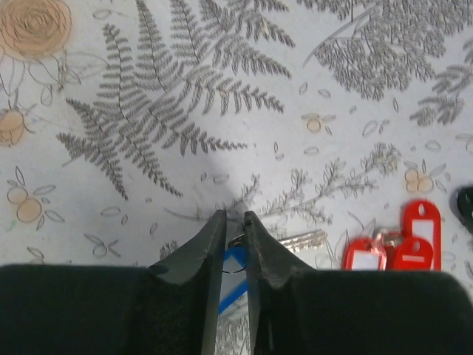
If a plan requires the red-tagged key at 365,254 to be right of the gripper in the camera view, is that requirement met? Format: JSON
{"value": "yes"}
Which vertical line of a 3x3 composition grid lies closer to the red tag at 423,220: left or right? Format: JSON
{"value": "right"}
